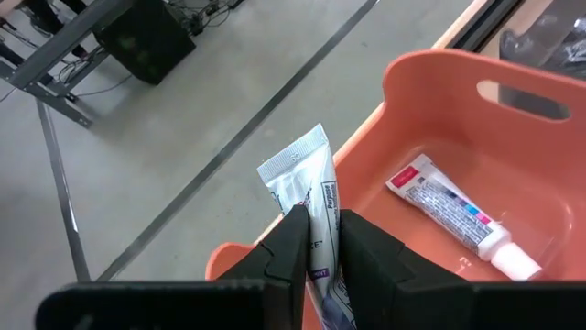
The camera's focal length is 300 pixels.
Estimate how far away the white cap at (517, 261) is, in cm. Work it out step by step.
Physical size ≈ 1.6 cm
Edge pixels: (506, 274), (525, 253)
Size in pixels = √((525 − 506)² + (274 − 253)²) = 28 px
Depth = focal length × physical size ÷ size in pixels = 300 × 1.6 ÷ 28 = 17.1 cm
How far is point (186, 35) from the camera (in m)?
2.143
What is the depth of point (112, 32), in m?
1.846
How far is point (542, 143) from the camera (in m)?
0.167
